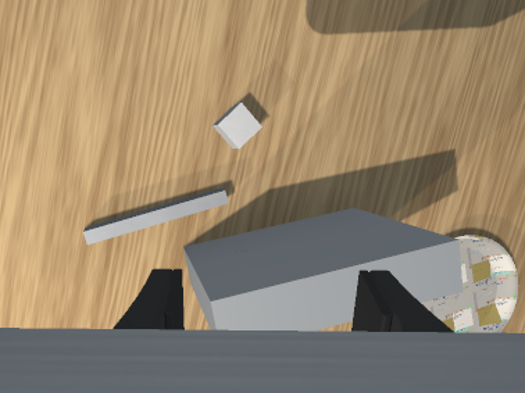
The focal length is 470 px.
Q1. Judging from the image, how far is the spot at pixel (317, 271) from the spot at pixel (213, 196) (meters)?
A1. 0.148 metres

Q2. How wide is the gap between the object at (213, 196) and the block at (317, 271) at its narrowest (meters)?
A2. 0.033 metres

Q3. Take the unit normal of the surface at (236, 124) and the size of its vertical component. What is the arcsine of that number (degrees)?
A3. 90 degrees

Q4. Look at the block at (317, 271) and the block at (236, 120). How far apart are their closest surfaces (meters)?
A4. 0.085 metres

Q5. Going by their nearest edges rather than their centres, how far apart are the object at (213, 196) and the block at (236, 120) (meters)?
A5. 0.040 metres

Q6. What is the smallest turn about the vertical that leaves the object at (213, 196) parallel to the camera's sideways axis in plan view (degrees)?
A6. 14 degrees

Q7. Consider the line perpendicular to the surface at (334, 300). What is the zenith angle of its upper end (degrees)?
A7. 0 degrees

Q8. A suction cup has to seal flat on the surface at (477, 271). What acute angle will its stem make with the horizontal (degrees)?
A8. 90 degrees

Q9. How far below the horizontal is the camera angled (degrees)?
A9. 73 degrees

